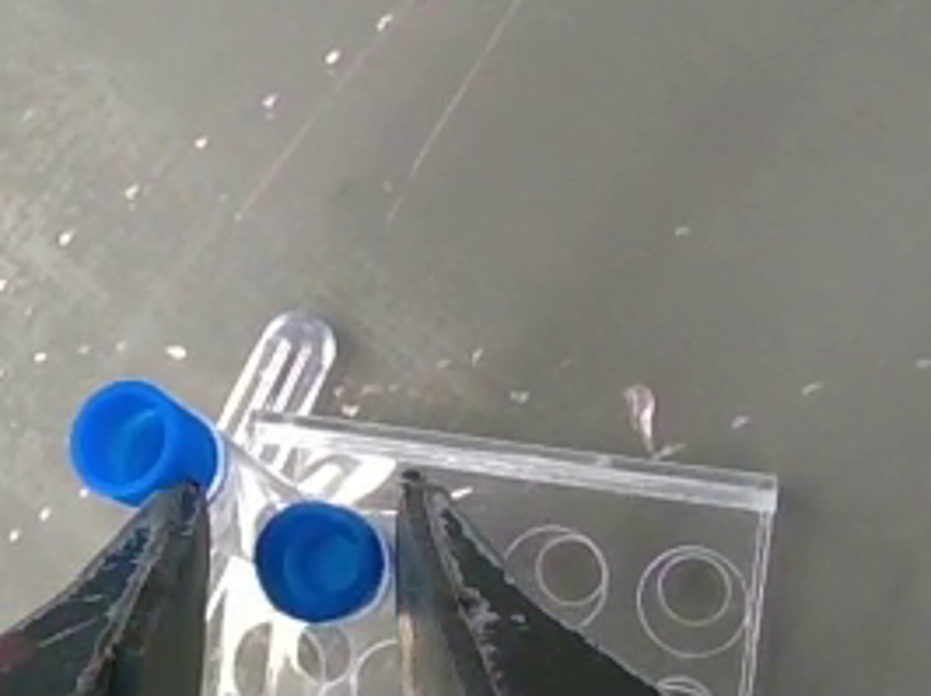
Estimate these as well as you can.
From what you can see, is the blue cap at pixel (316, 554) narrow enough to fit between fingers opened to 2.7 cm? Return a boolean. True
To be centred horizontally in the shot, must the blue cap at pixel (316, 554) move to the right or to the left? Right.
